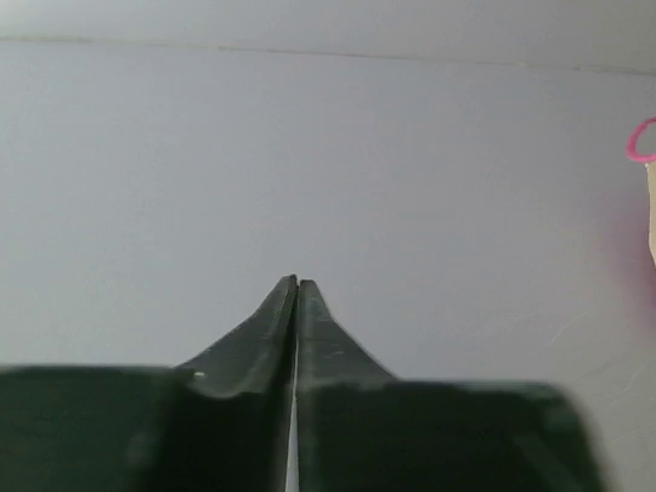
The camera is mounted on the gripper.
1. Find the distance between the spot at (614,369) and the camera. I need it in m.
0.290m, roughly.
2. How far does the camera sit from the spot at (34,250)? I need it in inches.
The camera is 12.2in from the spot at (34,250).
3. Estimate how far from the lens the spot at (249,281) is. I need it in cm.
Close to 30.8cm.
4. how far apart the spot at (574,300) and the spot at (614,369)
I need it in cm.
4.8cm
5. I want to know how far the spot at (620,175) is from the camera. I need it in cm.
Approximately 38.8cm.
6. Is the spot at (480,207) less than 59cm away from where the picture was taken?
yes
